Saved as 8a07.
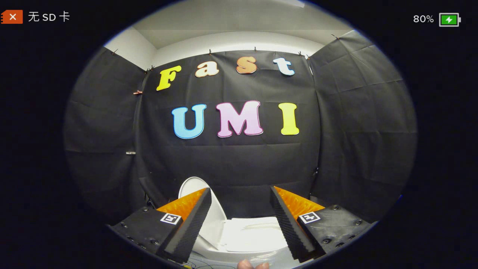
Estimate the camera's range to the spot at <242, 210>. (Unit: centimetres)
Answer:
The spot at <242, 210> sits about 95.0 centimeters away.
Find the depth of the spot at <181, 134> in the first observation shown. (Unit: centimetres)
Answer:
The camera is 96.1 centimeters from the spot at <181, 134> in the first observation shown.
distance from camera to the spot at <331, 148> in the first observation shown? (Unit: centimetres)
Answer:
That's 88.4 centimeters.
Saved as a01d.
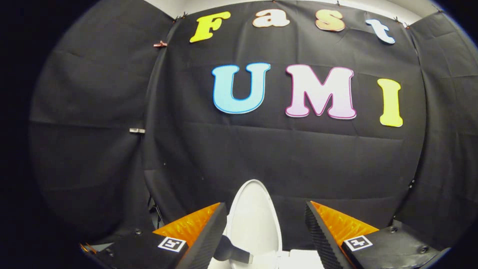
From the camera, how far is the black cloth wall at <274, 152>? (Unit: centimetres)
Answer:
79.2 centimeters.
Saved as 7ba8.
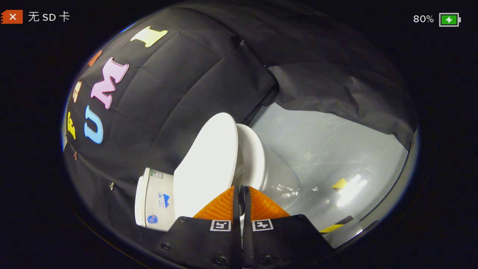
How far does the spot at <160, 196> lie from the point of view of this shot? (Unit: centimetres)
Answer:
It's about 37.9 centimeters away.
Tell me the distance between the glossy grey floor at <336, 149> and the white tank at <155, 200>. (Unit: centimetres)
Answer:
That's roughly 86.6 centimeters.
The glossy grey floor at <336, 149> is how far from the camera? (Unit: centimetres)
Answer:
Estimated at 47.2 centimeters.
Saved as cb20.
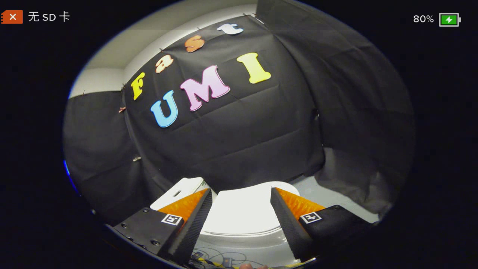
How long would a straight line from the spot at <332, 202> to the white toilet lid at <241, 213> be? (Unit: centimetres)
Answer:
Somewhere around 66.3 centimeters.
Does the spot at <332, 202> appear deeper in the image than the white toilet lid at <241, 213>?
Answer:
yes
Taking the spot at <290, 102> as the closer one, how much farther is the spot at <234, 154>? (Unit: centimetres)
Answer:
Looks like 13.6 centimeters.
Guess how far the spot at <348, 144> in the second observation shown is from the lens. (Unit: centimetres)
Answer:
Approximately 67.9 centimeters.
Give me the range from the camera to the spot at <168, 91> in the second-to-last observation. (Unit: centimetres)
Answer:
Its depth is about 55.7 centimeters.
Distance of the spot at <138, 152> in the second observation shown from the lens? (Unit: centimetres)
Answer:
Depth: 101.0 centimeters.
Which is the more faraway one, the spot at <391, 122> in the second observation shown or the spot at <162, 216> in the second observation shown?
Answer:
The spot at <162, 216> in the second observation shown is deeper.
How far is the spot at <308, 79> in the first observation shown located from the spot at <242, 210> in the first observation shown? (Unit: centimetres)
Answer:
Around 161.0 centimeters.
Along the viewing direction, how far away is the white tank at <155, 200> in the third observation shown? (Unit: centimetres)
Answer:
Approximately 34.9 centimeters.
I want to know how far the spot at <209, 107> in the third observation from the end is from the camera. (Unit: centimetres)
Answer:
The depth is 90.5 centimeters.
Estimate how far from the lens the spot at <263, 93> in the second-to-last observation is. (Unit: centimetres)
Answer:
The depth is 82.6 centimeters.
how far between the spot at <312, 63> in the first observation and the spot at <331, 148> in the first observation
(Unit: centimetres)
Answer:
About 106.2 centimeters, straight-line.
